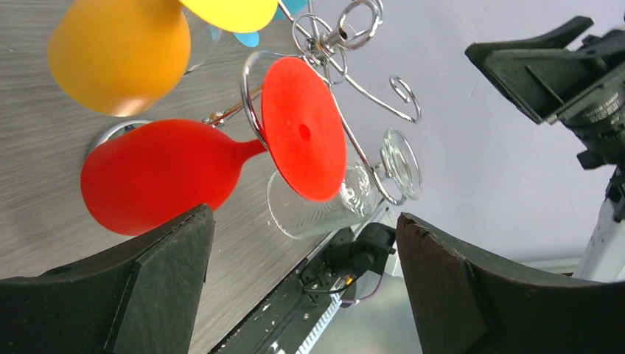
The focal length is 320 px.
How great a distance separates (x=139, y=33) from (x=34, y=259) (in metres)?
0.285

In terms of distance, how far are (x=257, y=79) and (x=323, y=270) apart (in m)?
0.534

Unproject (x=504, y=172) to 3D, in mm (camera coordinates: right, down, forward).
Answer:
(430, -13, 708)

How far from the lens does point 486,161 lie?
0.718 m

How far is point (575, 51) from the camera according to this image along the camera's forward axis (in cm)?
27.8

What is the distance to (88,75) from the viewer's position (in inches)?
8.38

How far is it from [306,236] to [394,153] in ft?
0.359

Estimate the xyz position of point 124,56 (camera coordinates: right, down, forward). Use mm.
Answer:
(-118, -76, 199)

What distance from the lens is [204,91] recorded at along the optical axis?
54.7cm

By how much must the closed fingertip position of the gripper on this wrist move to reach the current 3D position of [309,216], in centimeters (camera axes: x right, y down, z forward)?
(0.1, 1.4, 11.5)

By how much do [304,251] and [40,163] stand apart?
425 millimetres

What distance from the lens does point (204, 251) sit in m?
0.135

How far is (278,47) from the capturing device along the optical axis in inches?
29.20

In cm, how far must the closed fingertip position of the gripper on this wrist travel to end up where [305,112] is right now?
5.4

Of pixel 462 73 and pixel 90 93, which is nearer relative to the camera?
pixel 90 93

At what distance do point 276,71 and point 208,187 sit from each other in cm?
8.9

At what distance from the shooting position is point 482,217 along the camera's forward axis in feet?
2.533

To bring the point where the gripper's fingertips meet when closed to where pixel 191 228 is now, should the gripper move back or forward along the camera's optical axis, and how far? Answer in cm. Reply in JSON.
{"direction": "back", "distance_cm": 3.0}

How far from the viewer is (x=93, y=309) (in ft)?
0.213

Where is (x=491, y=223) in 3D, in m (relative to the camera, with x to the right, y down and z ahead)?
(0.434, 0.109, 0.765)

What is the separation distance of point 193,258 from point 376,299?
2.310ft

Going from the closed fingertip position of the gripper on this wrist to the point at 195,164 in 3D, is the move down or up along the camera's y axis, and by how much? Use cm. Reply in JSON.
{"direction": "up", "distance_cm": 2.7}

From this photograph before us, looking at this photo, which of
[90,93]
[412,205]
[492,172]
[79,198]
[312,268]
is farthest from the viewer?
[412,205]

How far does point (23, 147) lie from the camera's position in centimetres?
34.5

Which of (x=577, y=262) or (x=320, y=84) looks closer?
(x=320, y=84)

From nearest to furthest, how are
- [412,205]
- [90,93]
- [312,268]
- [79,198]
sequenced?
1. [90,93]
2. [79,198]
3. [312,268]
4. [412,205]

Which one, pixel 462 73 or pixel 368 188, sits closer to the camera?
pixel 368 188
